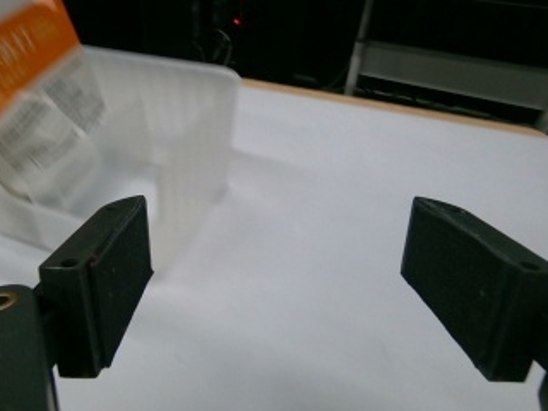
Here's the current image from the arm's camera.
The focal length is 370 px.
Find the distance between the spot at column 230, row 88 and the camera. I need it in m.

Somewhere near 0.257 meters.

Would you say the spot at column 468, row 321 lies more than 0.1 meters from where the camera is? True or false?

False

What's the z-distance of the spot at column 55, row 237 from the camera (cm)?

22.0 centimeters or so.

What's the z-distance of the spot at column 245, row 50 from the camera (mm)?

Close to 1999 millimeters.

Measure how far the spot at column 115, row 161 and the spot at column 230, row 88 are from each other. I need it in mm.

Close to 112 millimeters.

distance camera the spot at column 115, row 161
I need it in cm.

About 29.0 centimeters from the camera.

